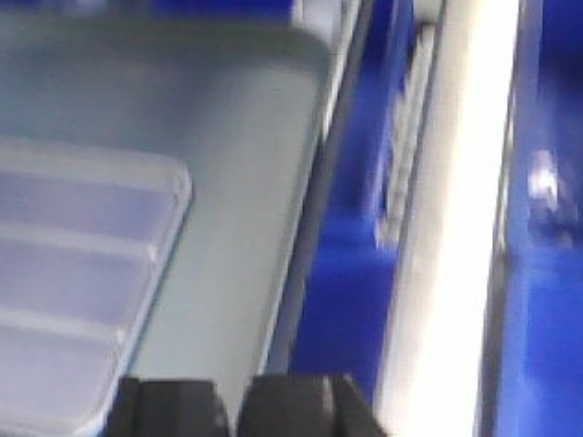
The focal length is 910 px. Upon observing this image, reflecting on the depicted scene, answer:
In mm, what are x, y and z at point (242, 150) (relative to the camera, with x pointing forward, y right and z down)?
(457, -25, -35)

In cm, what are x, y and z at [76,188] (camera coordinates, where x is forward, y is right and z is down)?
(44.8, -10.7, -1.5)

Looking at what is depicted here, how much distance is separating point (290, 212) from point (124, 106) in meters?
0.12

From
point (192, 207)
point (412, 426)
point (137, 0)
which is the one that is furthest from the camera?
point (137, 0)

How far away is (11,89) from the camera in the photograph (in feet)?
1.64

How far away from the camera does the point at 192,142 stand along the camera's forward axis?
46.2 centimetres

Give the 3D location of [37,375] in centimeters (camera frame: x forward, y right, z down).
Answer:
(38.7, -10.9, 6.7)

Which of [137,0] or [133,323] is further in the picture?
[137,0]

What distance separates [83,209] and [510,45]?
22.3cm

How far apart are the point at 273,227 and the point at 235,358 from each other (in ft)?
0.23

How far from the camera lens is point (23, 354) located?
0.39 metres

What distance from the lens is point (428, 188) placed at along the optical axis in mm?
402

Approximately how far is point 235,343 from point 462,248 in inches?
4.10

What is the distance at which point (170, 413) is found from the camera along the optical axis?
0.342ft

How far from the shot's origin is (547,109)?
1.10 metres

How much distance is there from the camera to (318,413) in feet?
0.35

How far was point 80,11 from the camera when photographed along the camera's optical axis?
0.52 m

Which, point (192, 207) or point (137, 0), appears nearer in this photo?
point (192, 207)

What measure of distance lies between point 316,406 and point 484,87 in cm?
35.1

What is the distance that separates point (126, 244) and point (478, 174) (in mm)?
163

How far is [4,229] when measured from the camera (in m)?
0.44

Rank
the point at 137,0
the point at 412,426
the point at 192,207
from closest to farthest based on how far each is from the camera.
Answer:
the point at 412,426 → the point at 192,207 → the point at 137,0
